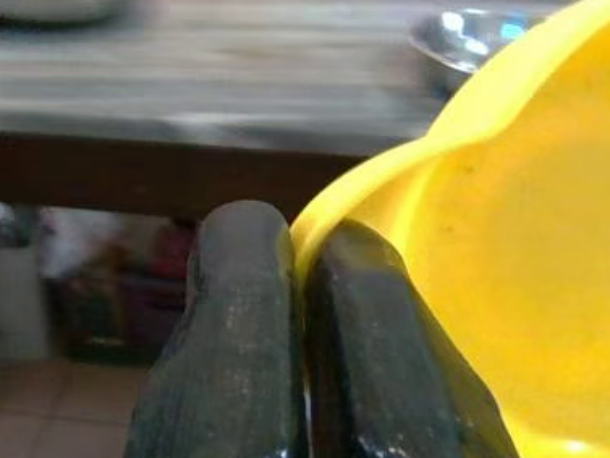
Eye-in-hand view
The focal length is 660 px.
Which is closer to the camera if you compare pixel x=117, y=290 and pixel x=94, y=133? pixel x=94, y=133
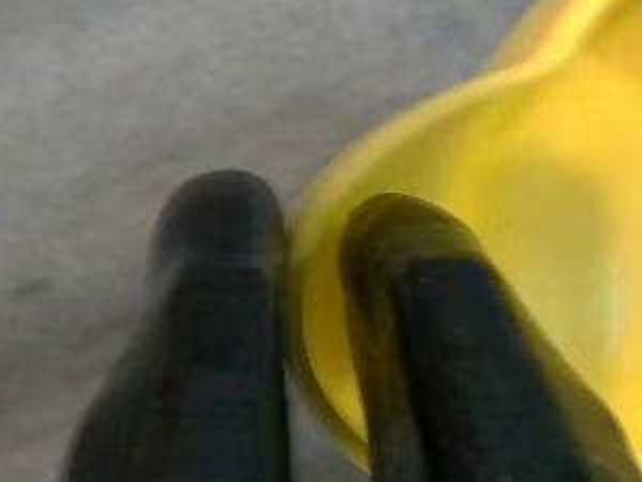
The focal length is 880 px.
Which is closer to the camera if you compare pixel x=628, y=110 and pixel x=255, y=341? pixel x=255, y=341
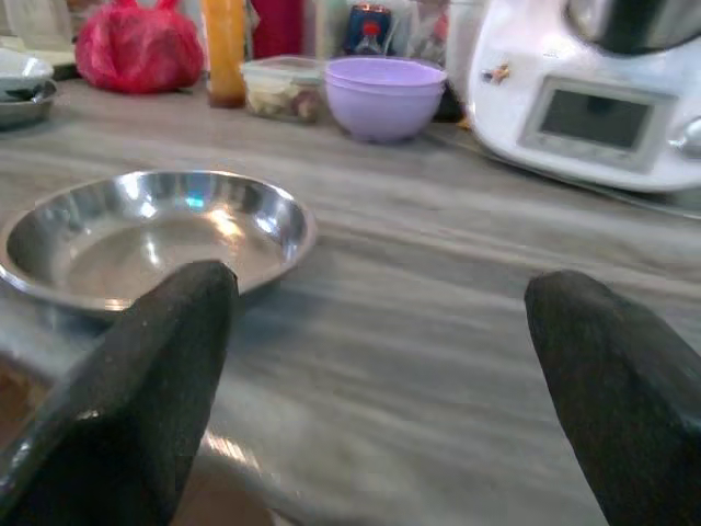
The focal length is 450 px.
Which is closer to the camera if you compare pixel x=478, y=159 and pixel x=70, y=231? pixel x=70, y=231
